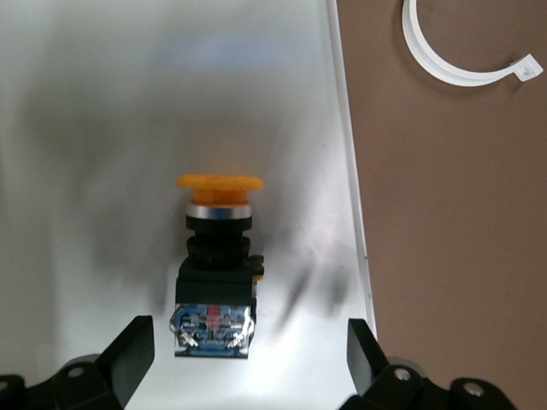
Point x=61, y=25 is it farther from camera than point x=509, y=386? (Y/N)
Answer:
N
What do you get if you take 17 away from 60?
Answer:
Taking 17 away from 60 leaves 43.
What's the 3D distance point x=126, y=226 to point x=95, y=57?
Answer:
8.6 centimeters
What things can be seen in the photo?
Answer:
A push button switch, a curved white strip, a shiny silver surface, a brown surface and two black gripper fingers.
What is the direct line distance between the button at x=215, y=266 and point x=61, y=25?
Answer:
14.2 centimeters
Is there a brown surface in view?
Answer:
Yes, there is a brown surface on the right side.
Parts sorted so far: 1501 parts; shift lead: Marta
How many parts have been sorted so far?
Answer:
1501 parts
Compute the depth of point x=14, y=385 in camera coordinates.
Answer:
10.1 centimeters
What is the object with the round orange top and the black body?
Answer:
It is a push button switch.
